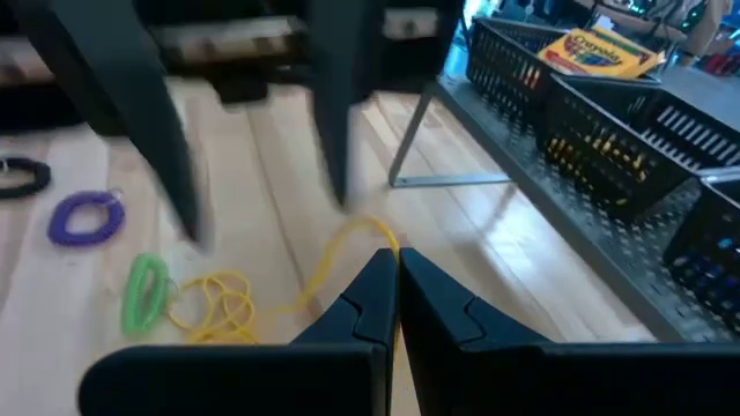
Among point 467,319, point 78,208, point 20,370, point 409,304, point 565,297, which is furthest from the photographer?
point 565,297

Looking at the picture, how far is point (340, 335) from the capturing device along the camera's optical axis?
61 millimetres

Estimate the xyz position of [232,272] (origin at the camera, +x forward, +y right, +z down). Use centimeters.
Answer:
(29.5, -10.5, 5.1)

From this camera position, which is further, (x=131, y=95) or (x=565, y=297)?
(x=565, y=297)

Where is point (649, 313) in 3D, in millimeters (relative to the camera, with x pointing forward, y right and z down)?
(198, 149, 57)

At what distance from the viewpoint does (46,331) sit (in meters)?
0.232

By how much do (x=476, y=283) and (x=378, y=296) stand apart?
1.009ft

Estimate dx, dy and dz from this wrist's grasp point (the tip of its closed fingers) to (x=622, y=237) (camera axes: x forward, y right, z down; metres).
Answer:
(0.124, 0.148, 0.000)

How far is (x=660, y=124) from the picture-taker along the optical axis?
0.332 m

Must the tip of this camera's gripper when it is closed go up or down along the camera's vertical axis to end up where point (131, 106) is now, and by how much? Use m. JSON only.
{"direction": "up", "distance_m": 0.046}

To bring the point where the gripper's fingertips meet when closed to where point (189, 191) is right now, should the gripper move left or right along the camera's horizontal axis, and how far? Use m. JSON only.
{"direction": "left", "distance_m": 0.058}

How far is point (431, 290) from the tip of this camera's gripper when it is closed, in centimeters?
3.1

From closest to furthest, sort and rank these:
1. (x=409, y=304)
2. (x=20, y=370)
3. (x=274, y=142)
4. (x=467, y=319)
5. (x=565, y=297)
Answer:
(x=467, y=319)
(x=409, y=304)
(x=20, y=370)
(x=565, y=297)
(x=274, y=142)

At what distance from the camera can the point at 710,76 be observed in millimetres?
3607

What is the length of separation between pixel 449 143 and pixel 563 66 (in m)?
0.208

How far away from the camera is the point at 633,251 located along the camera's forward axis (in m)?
0.225

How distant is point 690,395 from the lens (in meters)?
0.037

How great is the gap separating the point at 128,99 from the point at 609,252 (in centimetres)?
24.4

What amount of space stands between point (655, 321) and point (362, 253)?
219 millimetres

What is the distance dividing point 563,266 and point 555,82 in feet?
0.737

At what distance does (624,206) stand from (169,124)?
257mm

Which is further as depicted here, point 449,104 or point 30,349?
point 449,104

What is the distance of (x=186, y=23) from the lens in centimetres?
12.4

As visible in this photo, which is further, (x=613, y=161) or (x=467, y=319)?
(x=613, y=161)

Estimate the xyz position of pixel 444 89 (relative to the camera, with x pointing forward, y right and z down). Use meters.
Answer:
(0.335, 0.068, -0.104)

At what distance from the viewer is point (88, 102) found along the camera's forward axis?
0.365 feet

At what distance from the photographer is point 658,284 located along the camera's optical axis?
0.683 ft
